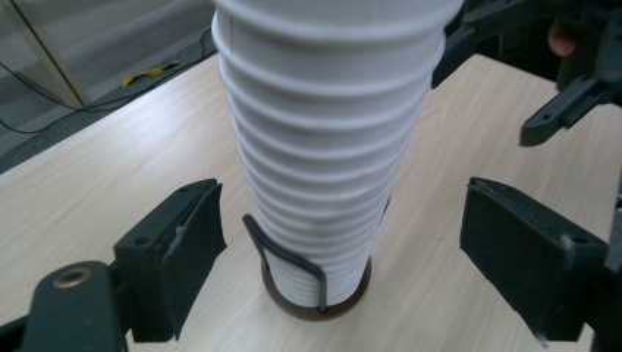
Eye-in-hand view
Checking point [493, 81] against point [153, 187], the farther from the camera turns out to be point [493, 81].
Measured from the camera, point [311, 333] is 0.285 m away.
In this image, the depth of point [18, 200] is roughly 0.354 m.
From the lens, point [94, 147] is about 0.406 m away.
